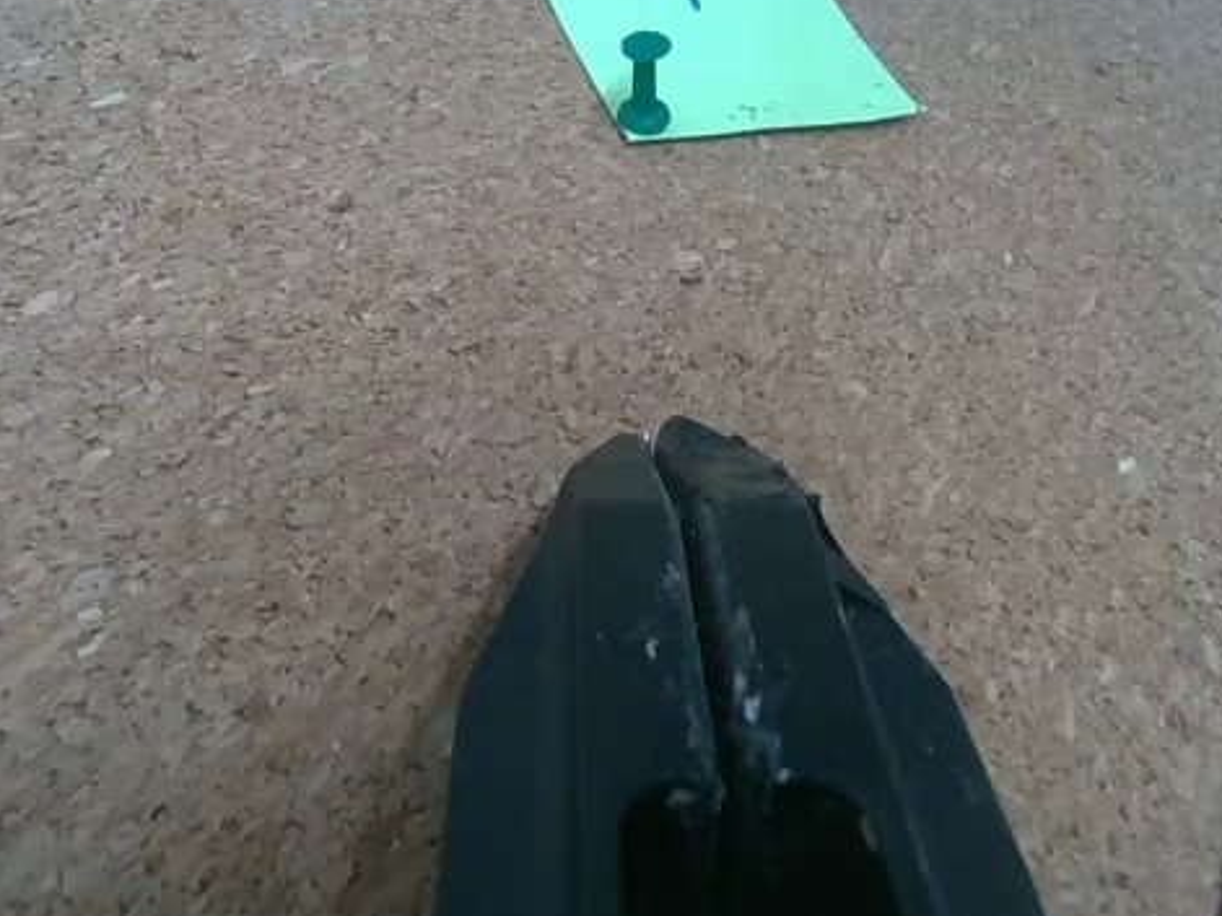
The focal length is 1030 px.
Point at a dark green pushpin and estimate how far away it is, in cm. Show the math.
Position in the image: (644, 86)
Opposite edges: (643, 32), (643, 136)
Apparent span = 136 − 32 = 104 px
True span ≈ 1.4 cm
Depth = focal length × true span ÷ apparent span = 1030 × 1.4 ÷ 104 = 13.9 cm
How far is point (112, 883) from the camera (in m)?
0.08
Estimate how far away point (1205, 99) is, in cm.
18.1
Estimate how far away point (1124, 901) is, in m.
0.09
